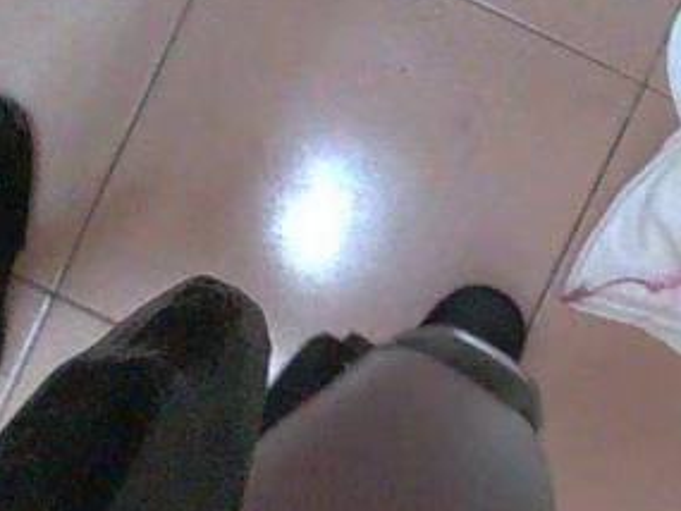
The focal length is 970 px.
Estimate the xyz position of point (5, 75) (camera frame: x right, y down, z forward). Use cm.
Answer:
(-21.9, -12.0, 68.4)

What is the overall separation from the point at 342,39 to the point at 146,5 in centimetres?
13.1

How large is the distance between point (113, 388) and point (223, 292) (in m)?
0.027

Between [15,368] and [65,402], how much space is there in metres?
0.649

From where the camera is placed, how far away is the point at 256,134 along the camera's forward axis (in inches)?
26.02

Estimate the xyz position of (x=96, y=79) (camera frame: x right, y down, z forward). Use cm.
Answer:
(-15.8, -11.7, 67.4)

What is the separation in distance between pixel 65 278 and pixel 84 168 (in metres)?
0.075

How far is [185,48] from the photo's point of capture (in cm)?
66.7

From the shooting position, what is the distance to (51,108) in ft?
2.228

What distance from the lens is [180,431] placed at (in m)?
0.078

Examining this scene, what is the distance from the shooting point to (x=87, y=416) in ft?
0.237

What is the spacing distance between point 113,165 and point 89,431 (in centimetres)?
62.2

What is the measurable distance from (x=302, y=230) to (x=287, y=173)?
0.129 feet

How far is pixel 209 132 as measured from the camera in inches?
26.22

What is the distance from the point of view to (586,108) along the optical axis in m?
0.625

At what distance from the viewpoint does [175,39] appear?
668 millimetres

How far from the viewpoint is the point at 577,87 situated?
624 millimetres

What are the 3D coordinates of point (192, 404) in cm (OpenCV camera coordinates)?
(-1.2, 1.2, 8.1)
